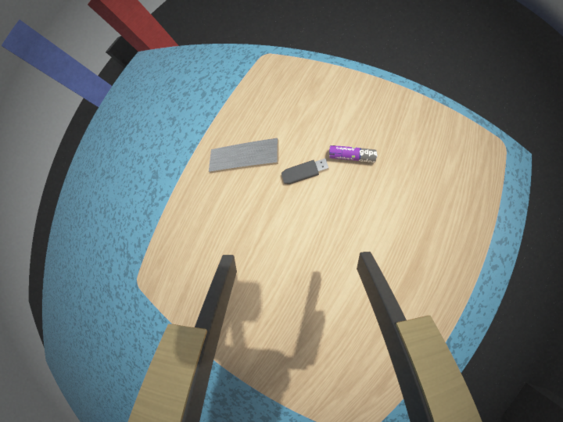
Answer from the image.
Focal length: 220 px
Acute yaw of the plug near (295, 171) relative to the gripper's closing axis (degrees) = 14
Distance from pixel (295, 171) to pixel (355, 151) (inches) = 3
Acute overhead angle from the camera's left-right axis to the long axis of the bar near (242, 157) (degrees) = 0
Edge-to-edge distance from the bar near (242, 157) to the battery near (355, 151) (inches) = 2
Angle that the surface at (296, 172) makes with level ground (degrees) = 0
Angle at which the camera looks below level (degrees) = 71
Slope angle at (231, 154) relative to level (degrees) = 0
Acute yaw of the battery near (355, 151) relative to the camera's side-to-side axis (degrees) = 10
